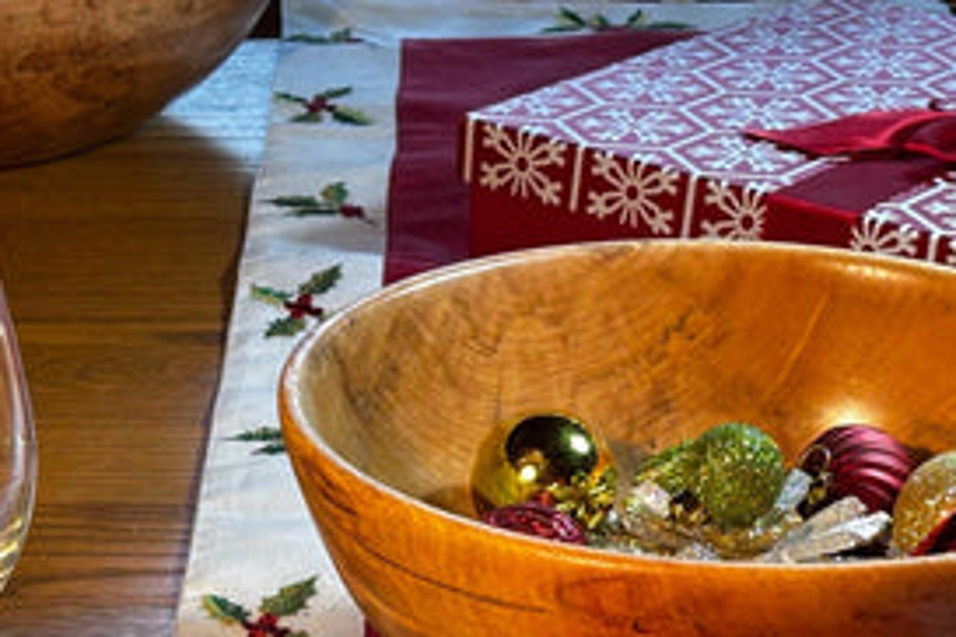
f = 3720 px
[request] how far between the gold ornament seen at x=544, y=467 and the pink ornament seen at x=859, y=463
Options: 0.05 m | 0.11 m
[reply] 0.11 m
[request] What distance separates the gold ornament seen at x=544, y=467 from the camera?
Options: 0.58 m | 1.25 m
[reply] 1.25 m
[request] Could you check which is nearer to the camera, the point at x=208, y=463 or the point at x=442, y=572?
Options: the point at x=442, y=572 | the point at x=208, y=463
[reply] the point at x=442, y=572
